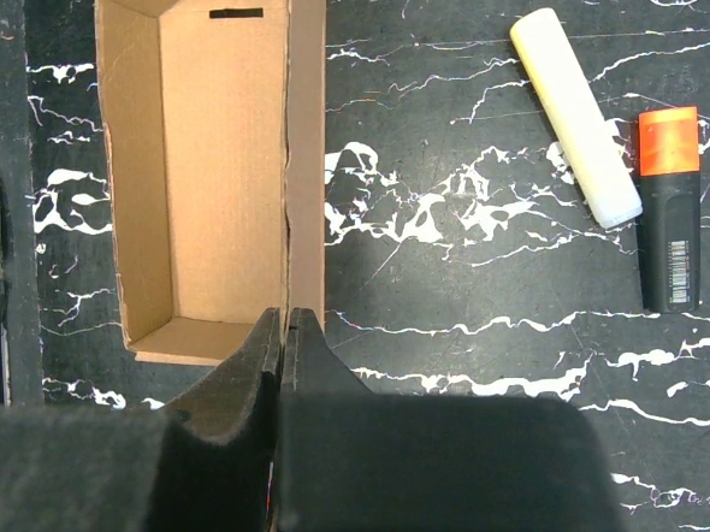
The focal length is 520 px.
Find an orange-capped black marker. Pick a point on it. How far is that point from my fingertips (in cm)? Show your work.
Where the fingertips would meet: at (287, 320), depth ≈ 14.9 cm
Orange-capped black marker: at (669, 135), depth ≈ 26.0 cm
Ahead = object depth - fingertip depth = 26.0 - 14.9 = 11.1 cm
Right of the fingertips ≈ 18.7 cm
Down from the fingertips ≈ -7.9 cm
Total distance = √(ahead² + right² + down²) = √(11.1² + 18.7² + (-7.9)²) = 23.1 cm
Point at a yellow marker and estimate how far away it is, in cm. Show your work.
Location: (592, 151)
Opposite edges: (526, 16), (626, 220)
Span in pixels = √((626 - 526)² + (220 - 16)²) = 227 px
Physical span ≈ 11.7 cm
Depth = focal length · physical span / span in pixels = 520 · 11.7 / 227 = 26.8 cm
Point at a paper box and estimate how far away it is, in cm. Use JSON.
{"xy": [209, 29], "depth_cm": 27.9}
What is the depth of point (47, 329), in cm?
33.1
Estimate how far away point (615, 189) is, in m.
0.267
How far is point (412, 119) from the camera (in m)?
0.293
